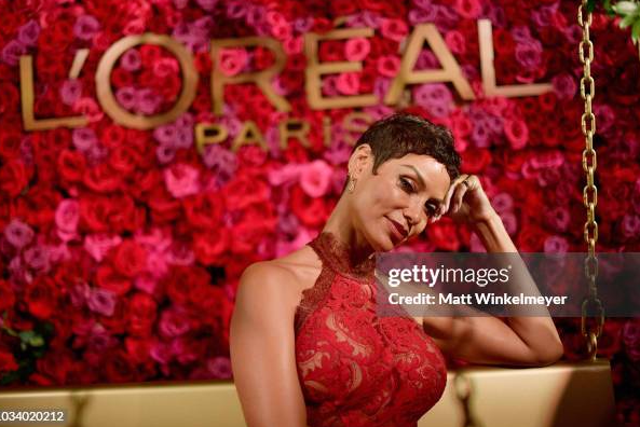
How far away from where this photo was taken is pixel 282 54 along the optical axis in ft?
7.44

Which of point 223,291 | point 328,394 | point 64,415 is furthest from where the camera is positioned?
point 223,291

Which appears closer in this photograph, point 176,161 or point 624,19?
point 624,19

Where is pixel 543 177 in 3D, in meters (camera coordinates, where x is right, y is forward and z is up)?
(0.73, 2.21, 0.12)

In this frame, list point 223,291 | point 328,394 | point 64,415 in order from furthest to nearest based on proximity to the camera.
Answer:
point 223,291
point 64,415
point 328,394

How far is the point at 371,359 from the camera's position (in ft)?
4.32

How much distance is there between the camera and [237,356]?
127 cm

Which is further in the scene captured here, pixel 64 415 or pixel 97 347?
pixel 97 347

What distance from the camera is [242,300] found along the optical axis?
131cm

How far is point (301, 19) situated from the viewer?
7.53ft

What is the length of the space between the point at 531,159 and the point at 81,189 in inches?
59.5

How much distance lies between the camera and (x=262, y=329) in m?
1.27

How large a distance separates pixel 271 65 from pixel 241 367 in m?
1.28

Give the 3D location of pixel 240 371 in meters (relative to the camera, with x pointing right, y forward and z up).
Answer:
(-0.15, 1.26, -0.29)

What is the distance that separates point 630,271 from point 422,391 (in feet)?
3.32

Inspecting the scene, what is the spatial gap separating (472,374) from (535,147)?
3.19 ft

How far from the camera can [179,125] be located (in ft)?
7.42

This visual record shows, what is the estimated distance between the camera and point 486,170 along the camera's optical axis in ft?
7.35

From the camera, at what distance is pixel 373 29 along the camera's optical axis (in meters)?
2.29

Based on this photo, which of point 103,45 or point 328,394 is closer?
point 328,394

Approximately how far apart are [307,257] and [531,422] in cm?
69

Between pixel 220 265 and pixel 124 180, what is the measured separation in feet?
1.42

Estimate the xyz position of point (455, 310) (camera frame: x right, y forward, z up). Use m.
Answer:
(0.32, 1.58, -0.23)
